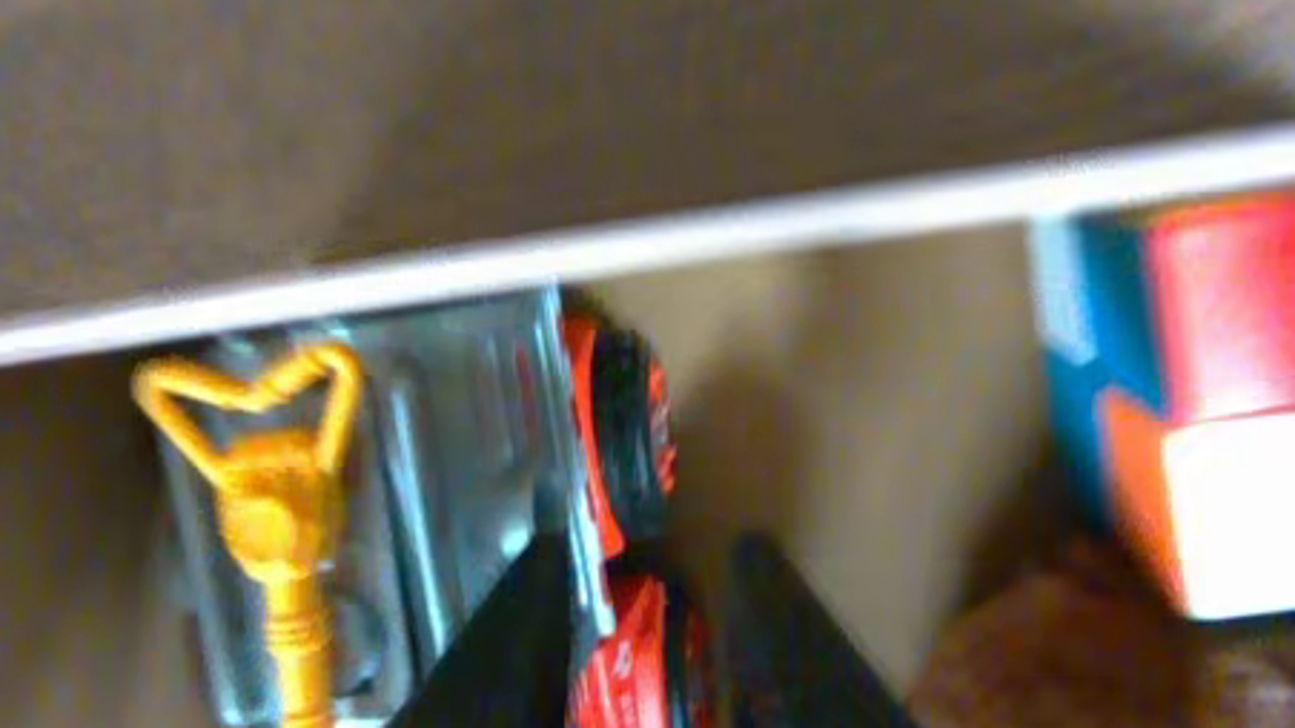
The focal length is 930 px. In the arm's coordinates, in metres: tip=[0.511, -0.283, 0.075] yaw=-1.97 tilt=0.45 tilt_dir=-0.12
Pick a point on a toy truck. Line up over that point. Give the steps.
Toy truck: pixel (399, 508)
Spot straight below the gripper: (709, 425)
Offset right in the picture ~ -0.030 m
Offset up in the picture ~ 0.004 m
Picture right, in the arm's axes = (cos(yaw), sin(yaw)) = (cos(-1.97), sin(-1.97)) = (-0.389, -0.921)
Picture up, in the arm's axes = (-sin(yaw), cos(yaw)) = (0.921, -0.389)
Move = offset right * picture right + offset up * picture up = -0.030 * (-0.389, -0.921) + 0.004 * (0.921, -0.389) = (0.015, 0.026) m
Target = tip + move = (0.511, -0.283) + (0.015, 0.026) = (0.526, -0.257) m
Distance to move = sqrt(0.015**2 + 0.026**2) = 0.030 m
Lined up before moving (within 0.02 m)? 0.030 >= 0.02, so no
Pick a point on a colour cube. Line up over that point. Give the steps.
Colour cube: pixel (1287, 394)
Spot straight below the gripper: (709, 425)
Offset right in the picture ~ 0.072 m
Offset up in the picture ~ 0.017 m
Picture right, in the arm's axes = (cos(yaw), sin(yaw)) = (cos(-1.97), sin(-1.97)) = (-0.389, -0.921)
Picture up, in the arm's axes = (-sin(yaw), cos(yaw)) = (0.921, -0.389)
Move = offset right * picture right + offset up * picture up = 0.072 * (-0.389, -0.921) + 0.017 * (0.921, -0.389) = (-0.012, -0.073) m
Target = tip + move = (0.511, -0.283) + (-0.012, -0.073) = (0.499, -0.356) m
Distance to move = sqrt((-0.012)**2 + (-0.073)**2) = 0.074 m
Lined up before moving (within 0.02 m)? 0.074 >= 0.02, so no
